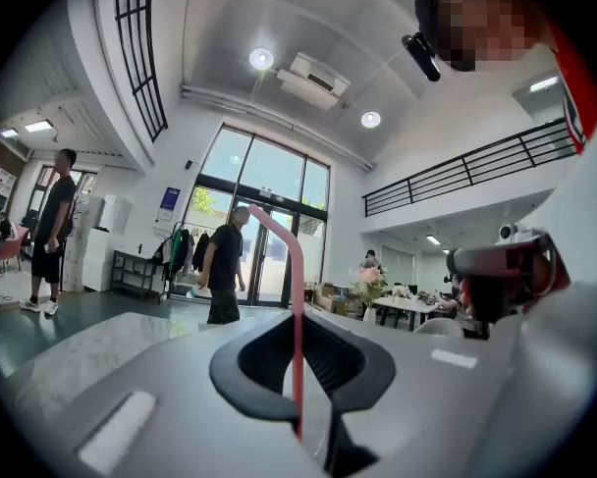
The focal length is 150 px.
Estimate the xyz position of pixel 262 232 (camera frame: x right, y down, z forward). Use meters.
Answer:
(-0.836, -0.162, 3.391)

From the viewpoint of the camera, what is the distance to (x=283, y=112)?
3432 mm

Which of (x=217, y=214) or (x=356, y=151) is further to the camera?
(x=356, y=151)

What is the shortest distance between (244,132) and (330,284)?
4648mm

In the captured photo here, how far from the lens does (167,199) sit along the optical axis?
2208mm

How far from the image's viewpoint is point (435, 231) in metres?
3.533

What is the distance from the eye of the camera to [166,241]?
2038 mm

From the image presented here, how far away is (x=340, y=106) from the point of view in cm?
340.0

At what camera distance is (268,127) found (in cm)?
340.6

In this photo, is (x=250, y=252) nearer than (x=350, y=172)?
Yes

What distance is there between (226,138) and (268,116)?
48.88 inches

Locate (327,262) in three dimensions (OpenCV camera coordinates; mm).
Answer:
(754, 615, 3789)

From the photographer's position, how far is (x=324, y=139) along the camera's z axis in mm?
3800

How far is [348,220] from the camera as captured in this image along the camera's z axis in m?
4.278

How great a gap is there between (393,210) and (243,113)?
4.682 meters

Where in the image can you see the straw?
(296, 285)

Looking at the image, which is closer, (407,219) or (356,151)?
(407,219)

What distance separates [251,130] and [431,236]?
595.3 cm
